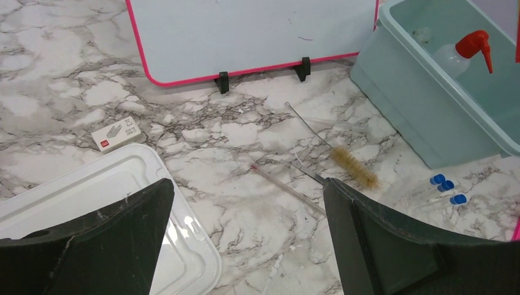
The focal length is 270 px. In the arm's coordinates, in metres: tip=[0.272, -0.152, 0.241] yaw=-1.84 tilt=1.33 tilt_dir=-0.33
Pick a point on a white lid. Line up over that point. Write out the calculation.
White lid: at (92, 184)
Going straight down, the gripper lands at: (214, 238)
Gap right in the picture ≈ -0.157 m
Gap up in the picture ≈ 0.056 m
Picture right, in the arm's axes = (cos(yaw), sin(yaw)) = (cos(-1.84), sin(-1.84)) = (-0.266, -0.964)
Picture up, in the arm's axes = (-sin(yaw), cos(yaw)) = (0.964, -0.266)
Move = gap right × picture right + gap up × picture up = -0.157 × (-0.266, -0.964) + 0.056 × (0.964, -0.266) = (0.096, 0.136) m
New position = tip + move = (0.272, -0.152) + (0.096, 0.136) = (0.368, -0.016) m
Length of the move = √(0.096² + 0.136²) = 0.166 m
Lined up before the move (within 0.02 m)? 0.166 ≥ 0.02, so no
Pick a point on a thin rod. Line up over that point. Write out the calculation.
Thin rod: at (285, 187)
Going straight down, the gripper lands at: (214, 238)
Gap right in the picture ≈ 0.098 m
Gap up in the picture ≈ 0.074 m
Picture right, in the arm's axes = (cos(yaw), sin(yaw)) = (cos(-1.84), sin(-1.84)) = (-0.266, -0.964)
Picture up, in the arm's axes = (-sin(yaw), cos(yaw)) = (0.964, -0.266)
Move = gap right × picture right + gap up × picture up = 0.098 × (-0.266, -0.964) + 0.074 × (0.964, -0.266) = (0.045, -0.114) m
New position = tip + move = (0.272, -0.152) + (0.045, -0.114) = (0.317, -0.266) m
Length of the move = √(0.045² + (-0.114)²) = 0.123 m
Lined up before the move (within 0.02 m)? 0.123 ≥ 0.02, so no
